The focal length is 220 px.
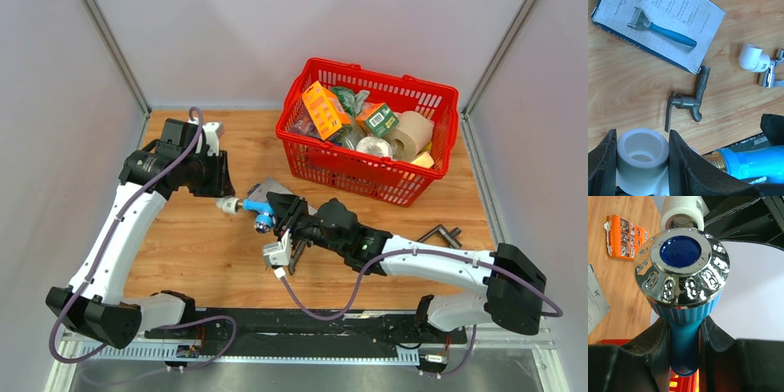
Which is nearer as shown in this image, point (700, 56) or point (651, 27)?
point (651, 27)

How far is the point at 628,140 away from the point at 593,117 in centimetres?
25.8

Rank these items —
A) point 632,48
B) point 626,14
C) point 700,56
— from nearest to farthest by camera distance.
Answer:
point 626,14 < point 632,48 < point 700,56

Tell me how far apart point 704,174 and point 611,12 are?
293 millimetres

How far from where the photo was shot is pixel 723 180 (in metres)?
0.07

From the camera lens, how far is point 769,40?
0.48m

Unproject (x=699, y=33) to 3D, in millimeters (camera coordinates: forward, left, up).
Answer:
(372, -21, 107)

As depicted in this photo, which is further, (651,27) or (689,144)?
(689,144)

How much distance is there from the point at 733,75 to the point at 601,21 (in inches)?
10.86

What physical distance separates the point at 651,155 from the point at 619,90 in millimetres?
252

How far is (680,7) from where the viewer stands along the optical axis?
348mm

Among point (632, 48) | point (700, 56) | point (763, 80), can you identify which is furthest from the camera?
point (763, 80)

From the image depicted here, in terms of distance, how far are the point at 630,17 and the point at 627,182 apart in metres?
0.26

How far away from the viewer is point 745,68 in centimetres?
43.7

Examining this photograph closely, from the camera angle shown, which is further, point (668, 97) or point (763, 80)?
point (763, 80)

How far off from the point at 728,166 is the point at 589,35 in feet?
0.94

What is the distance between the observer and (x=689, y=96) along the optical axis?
40.7 cm

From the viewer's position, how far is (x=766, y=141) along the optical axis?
1.771 ft

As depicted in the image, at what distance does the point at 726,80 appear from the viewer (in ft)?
1.50

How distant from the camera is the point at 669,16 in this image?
1.126 ft

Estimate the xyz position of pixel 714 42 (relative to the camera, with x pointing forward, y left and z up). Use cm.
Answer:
(42.5, -5.0, 10.3)

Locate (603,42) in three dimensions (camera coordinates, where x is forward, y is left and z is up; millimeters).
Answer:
(336, 133, 90)

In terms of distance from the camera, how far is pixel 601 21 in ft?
0.98
